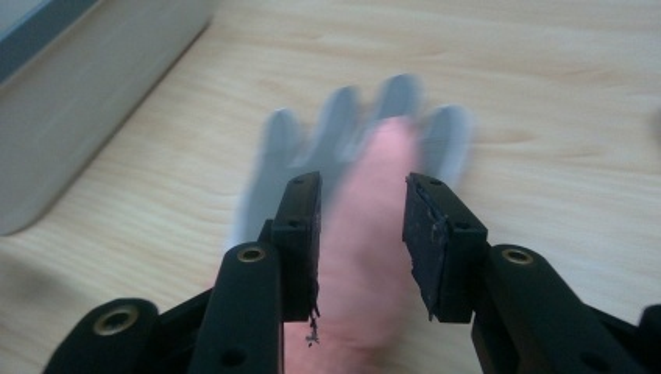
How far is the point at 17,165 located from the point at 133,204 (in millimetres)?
65

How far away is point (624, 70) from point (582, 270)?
0.14 metres

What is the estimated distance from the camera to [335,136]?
0.19 m

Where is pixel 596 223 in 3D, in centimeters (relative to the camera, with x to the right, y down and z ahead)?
(13.5, 1.9, 17.0)

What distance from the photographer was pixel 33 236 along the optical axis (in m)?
0.22

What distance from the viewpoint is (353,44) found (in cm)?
26.7

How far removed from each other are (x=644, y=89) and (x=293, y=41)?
9.53 inches

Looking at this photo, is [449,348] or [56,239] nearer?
[449,348]

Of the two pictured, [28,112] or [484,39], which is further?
[484,39]

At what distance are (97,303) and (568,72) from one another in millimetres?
322

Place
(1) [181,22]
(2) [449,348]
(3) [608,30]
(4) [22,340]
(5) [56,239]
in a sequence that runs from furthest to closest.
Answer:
(1) [181,22] → (3) [608,30] → (5) [56,239] → (4) [22,340] → (2) [449,348]

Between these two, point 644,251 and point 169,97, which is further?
point 169,97

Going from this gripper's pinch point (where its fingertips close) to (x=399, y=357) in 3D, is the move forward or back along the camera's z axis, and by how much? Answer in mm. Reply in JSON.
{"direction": "forward", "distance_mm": 42}

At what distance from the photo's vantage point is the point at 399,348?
15.6 centimetres

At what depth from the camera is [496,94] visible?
0.726ft

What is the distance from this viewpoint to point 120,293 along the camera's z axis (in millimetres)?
189

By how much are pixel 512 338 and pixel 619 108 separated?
0.21 meters

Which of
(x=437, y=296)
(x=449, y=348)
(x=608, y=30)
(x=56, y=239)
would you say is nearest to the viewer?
(x=437, y=296)

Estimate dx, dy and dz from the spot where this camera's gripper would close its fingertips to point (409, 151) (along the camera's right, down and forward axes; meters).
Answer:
(0.032, -0.024, 0.062)

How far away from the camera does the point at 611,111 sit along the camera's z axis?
0.20 m

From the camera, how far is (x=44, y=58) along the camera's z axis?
193mm

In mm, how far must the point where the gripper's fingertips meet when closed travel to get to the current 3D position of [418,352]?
87

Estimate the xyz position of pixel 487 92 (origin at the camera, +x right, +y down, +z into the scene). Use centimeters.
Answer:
(10.4, -6.2, 22.3)

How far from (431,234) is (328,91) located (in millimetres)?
182

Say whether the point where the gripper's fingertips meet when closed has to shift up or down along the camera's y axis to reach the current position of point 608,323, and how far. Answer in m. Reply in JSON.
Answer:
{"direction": "down", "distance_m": 0.018}

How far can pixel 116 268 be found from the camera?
7.78 inches

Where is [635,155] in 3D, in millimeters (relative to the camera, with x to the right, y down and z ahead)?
(168, -17, 186)
